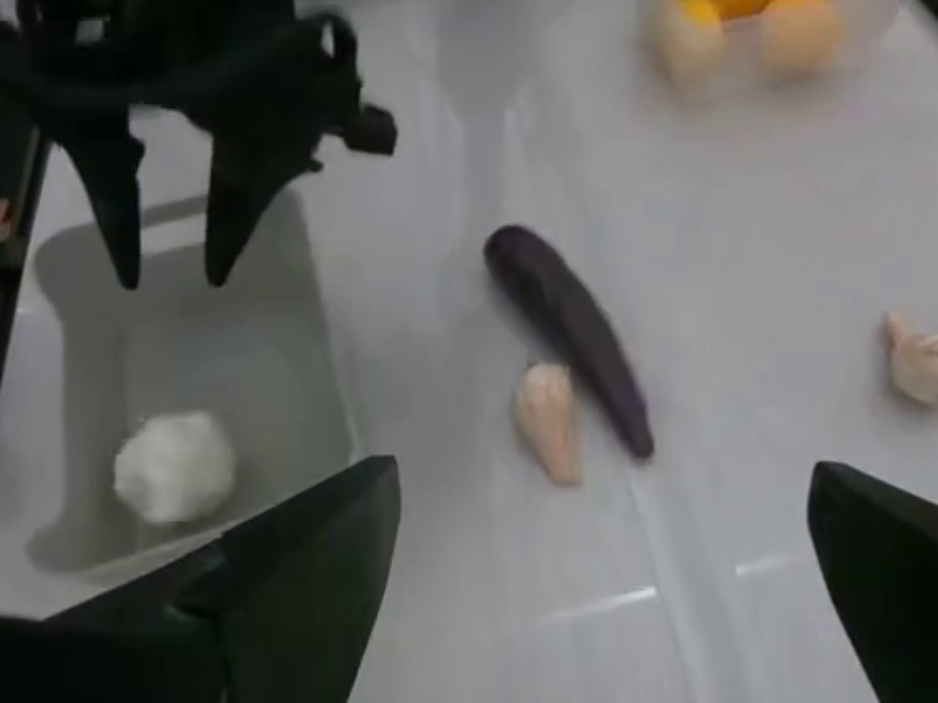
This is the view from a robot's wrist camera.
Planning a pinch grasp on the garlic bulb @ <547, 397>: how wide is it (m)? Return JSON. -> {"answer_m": 0.029}
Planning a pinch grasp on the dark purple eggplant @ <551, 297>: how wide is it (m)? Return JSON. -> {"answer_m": 0.032}
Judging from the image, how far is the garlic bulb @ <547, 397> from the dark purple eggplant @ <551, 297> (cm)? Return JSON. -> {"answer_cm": 6.5}
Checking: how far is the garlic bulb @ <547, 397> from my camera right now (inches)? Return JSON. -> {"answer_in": 14.1}
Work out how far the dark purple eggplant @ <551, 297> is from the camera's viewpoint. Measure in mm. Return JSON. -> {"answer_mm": 391}
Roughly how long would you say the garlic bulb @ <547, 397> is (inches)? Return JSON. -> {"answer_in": 2.4}
